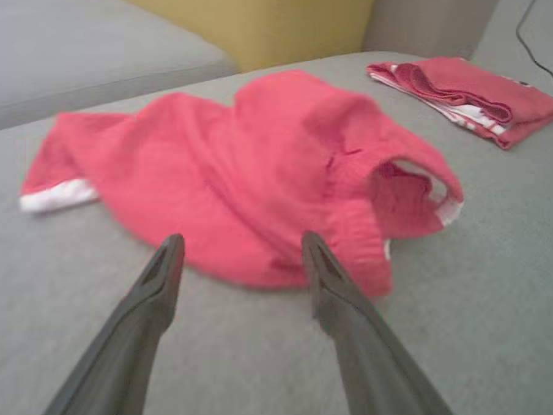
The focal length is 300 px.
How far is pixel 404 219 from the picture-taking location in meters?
0.190

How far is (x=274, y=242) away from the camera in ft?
0.521

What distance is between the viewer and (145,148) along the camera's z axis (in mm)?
203

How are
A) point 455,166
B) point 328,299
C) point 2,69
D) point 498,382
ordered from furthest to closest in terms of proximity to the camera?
point 2,69 → point 455,166 → point 498,382 → point 328,299

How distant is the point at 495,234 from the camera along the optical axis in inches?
9.40

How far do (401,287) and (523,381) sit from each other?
7.8cm

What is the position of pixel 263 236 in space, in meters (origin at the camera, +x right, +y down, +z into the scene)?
(-0.007, 0.016, 0.163)

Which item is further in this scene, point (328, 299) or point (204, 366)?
point (204, 366)

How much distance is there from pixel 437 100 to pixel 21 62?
0.637 m

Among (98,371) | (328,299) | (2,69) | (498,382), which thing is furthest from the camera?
(2,69)

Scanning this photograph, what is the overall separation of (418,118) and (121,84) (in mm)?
459

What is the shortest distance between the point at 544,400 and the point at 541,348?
3.0cm

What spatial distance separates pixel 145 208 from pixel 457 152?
293 mm

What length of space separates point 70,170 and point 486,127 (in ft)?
1.299

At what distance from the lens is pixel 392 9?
692 millimetres

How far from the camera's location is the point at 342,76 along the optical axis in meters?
0.424

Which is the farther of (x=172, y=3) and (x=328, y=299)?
(x=172, y=3)

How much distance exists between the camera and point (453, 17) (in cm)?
65.1

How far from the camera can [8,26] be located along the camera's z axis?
1.840 feet

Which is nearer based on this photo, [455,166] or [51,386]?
[51,386]

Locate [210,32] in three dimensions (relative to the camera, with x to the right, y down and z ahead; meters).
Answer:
(-0.160, -0.430, 0.701)

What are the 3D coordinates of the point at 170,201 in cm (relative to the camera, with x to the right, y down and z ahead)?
(-6.5, -0.4, 17.9)

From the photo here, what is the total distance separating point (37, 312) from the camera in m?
0.141
